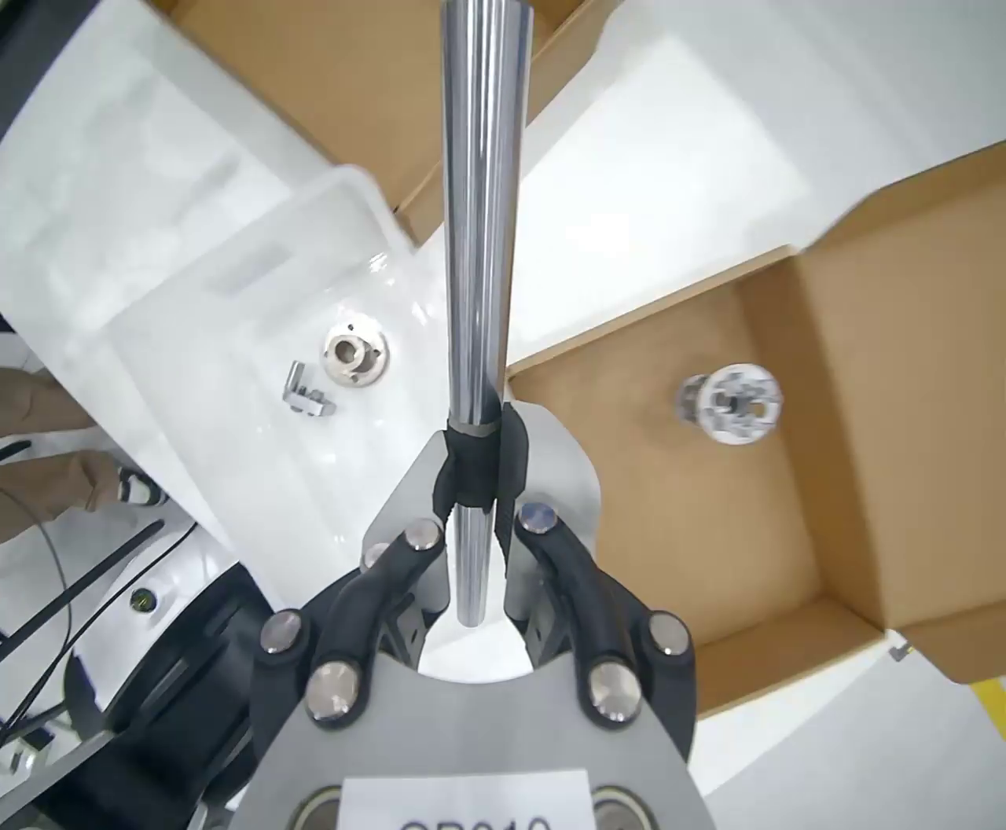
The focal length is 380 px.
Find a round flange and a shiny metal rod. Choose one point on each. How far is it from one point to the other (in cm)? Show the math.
Round flange: at (354, 353), depth ~ 32.5 cm
Shiny metal rod: at (483, 35), depth ~ 6.4 cm
Gap in the image plane ~ 11.7 cm
Depth gap = 32.5 - 6.4 = 26.1 cm
Total distance = sqrt(gap in the image plane**2 + depth gap**2) = sqrt(11.7**2 + 26.1**2) = 28.6 cm
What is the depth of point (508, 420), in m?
0.111
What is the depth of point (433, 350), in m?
0.327
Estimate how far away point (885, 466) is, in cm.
24.9
